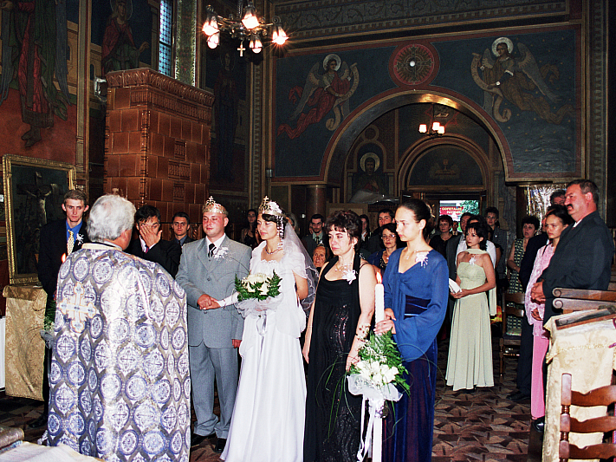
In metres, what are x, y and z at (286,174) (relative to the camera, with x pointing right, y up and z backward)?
(-0.53, 1.39, -12.70)

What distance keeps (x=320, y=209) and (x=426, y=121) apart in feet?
22.1

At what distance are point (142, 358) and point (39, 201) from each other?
4530 millimetres

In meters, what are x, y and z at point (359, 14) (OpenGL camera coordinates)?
(1.18, 5.02, -11.90)

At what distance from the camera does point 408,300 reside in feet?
10.4

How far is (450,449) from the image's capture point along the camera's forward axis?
4.13 meters

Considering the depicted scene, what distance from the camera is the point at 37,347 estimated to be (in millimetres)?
5209

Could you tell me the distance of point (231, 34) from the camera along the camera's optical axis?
7538 millimetres

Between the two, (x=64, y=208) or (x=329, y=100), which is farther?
(x=329, y=100)

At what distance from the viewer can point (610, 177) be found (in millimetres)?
9946

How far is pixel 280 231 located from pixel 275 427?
1434 mm

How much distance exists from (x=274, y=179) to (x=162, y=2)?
4700 millimetres

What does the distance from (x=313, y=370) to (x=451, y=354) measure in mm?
2696

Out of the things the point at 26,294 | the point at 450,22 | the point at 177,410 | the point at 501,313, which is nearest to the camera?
the point at 177,410

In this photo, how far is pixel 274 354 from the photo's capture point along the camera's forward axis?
3.71 metres

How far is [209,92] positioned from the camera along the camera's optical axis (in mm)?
9330

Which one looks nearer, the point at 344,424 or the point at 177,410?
the point at 177,410

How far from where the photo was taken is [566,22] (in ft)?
34.3

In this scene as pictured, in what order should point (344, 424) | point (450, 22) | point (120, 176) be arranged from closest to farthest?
point (344, 424) → point (120, 176) → point (450, 22)

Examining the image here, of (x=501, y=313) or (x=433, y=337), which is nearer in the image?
(x=433, y=337)

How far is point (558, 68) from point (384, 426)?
32.5 ft

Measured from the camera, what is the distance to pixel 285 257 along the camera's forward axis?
388cm

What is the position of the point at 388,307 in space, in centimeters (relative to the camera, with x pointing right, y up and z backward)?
(53, -50, -335)
